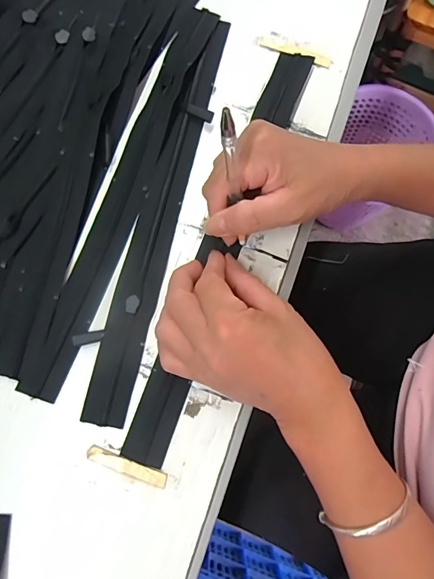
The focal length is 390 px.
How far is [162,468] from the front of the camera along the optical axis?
27.8 centimetres

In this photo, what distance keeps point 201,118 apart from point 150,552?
329mm

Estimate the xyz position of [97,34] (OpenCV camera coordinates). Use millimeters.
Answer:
(-101, -216, 337)

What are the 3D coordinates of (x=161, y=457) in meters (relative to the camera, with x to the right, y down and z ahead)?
(-0.040, 0.121, 0.282)

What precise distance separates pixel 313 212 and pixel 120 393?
0.624 feet

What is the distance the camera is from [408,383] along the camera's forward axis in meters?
0.351

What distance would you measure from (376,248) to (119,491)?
357 millimetres

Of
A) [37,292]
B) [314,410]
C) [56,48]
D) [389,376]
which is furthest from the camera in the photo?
[389,376]

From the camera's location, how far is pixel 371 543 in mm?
249

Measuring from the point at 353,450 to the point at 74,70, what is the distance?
0.361 m

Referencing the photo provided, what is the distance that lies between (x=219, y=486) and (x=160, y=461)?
1.85 inches

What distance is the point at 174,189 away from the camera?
12.57 inches

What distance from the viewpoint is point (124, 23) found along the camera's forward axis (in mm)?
348

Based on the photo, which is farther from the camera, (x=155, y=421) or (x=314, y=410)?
(x=155, y=421)

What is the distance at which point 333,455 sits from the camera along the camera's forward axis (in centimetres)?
25.0

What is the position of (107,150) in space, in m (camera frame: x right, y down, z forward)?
(-0.088, -0.112, 0.320)

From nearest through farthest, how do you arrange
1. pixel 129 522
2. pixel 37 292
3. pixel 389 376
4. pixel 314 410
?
pixel 314 410 → pixel 129 522 → pixel 37 292 → pixel 389 376

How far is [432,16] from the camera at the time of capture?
72.2 centimetres

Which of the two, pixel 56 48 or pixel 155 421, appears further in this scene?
pixel 56 48

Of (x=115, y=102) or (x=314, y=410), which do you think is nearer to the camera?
(x=314, y=410)

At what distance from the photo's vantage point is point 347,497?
253 millimetres

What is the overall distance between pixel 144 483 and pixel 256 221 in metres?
0.198

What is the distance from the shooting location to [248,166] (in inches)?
9.96
